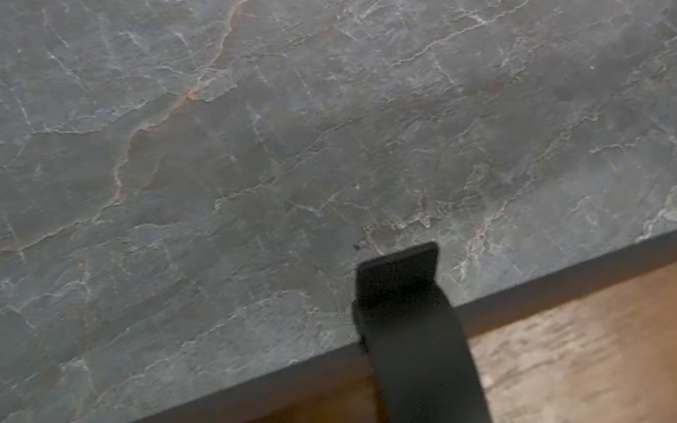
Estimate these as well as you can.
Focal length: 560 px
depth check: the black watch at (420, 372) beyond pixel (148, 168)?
No.
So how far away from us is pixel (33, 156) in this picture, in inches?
Looks like 12.6 inches.
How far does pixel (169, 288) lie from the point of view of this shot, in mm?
294 millimeters, roughly.
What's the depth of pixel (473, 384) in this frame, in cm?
11.4 centimeters or so.
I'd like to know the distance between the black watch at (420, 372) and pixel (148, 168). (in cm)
I get 23.8 centimeters.
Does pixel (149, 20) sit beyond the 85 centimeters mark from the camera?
No.
